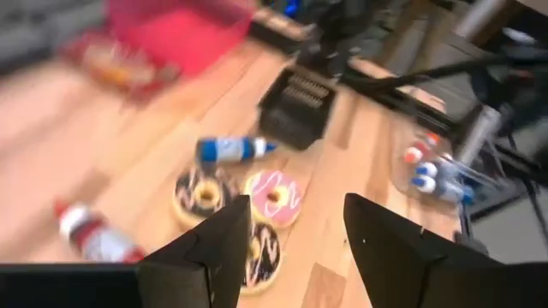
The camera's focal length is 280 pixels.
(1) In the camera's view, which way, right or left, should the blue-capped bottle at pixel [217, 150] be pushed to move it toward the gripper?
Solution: right
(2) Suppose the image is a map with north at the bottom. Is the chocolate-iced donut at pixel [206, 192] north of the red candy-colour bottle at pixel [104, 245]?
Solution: no
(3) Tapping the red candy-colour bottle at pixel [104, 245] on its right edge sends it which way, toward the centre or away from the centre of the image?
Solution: away from the centre
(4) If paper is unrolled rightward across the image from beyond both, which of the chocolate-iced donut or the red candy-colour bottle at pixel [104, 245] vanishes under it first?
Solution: the red candy-colour bottle
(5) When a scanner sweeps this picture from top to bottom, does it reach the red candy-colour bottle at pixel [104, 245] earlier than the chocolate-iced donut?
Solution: no
